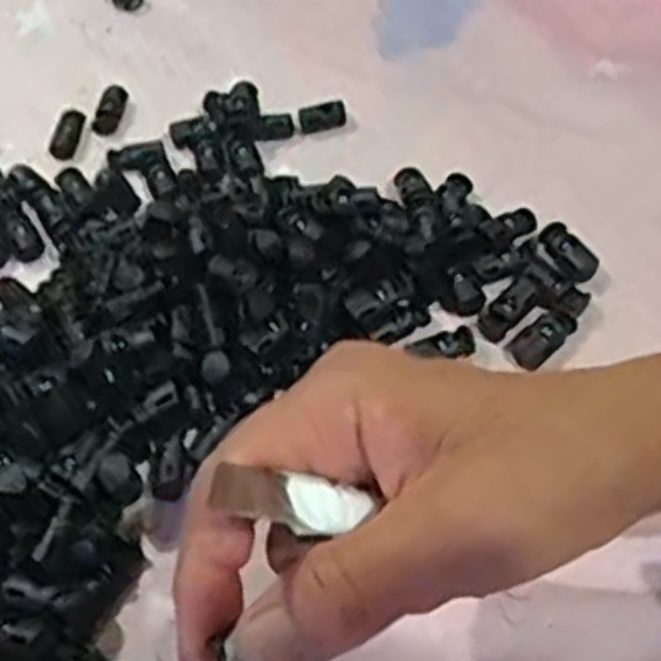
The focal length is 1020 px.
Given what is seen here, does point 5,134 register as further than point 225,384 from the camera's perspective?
Yes

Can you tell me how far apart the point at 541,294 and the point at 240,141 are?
0.164 meters

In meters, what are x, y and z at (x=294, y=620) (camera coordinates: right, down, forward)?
(-0.008, 0.067, 0.239)

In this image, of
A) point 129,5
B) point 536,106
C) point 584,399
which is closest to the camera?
point 584,399

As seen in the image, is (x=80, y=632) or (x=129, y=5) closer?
(x=80, y=632)

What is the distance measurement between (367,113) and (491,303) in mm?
135

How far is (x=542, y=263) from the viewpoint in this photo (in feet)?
1.339

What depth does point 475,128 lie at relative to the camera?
0.472 meters

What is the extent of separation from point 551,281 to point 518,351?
33 mm

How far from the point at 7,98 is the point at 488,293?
0.279 meters

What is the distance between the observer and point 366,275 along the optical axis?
0.403 metres

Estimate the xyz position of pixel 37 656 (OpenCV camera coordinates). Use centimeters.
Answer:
(-9.4, 10.5, 33.9)

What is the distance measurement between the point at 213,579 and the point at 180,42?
0.361 meters

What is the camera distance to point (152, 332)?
39.2 centimetres

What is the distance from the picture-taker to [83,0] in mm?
566

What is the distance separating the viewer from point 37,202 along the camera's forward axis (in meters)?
0.472

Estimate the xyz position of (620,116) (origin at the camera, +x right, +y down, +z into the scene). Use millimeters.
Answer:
(130, -96, 448)

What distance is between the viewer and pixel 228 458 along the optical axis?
0.255m

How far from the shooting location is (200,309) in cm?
39.7

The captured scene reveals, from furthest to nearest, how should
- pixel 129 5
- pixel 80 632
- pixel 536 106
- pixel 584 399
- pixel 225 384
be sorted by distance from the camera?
pixel 129 5 > pixel 536 106 > pixel 225 384 > pixel 80 632 > pixel 584 399

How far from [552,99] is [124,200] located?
0.201 metres

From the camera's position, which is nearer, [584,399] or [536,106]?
[584,399]

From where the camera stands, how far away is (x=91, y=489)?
363 millimetres
